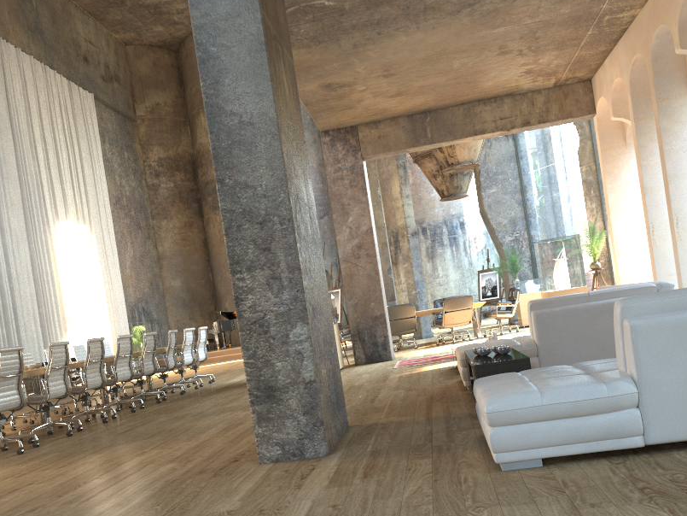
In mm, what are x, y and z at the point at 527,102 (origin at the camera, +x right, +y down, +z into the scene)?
(2862, -2387, 12128)

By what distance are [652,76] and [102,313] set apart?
16294mm

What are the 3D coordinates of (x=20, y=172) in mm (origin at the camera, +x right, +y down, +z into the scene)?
(-7722, -2045, 17960)

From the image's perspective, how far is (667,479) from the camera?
2.95 m

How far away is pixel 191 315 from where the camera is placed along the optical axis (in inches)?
1067

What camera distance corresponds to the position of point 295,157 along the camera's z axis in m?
5.13

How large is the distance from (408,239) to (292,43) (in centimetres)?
1022

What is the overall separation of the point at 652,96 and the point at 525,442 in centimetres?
700

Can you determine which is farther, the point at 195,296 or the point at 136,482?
the point at 195,296

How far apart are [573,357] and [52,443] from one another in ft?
16.7

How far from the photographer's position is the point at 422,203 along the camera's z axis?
2565cm

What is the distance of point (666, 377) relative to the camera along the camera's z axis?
340 cm

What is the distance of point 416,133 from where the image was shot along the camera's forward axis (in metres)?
12.3

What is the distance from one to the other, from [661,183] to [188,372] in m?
12.5

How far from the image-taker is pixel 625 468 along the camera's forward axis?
10.5 ft

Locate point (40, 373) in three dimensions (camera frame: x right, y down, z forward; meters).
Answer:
(-3.28, 1.24, 7.91)

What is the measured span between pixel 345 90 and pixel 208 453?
21.1 ft

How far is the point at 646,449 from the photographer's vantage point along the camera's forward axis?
3.50 m

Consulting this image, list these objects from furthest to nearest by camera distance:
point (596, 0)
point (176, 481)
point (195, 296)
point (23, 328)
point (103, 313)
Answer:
point (195, 296), point (103, 313), point (23, 328), point (596, 0), point (176, 481)

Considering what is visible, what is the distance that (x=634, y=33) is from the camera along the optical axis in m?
9.65

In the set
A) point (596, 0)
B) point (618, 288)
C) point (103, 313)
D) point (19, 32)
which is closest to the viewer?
point (618, 288)

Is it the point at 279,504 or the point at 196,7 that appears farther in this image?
the point at 196,7

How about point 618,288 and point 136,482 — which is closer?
point 136,482
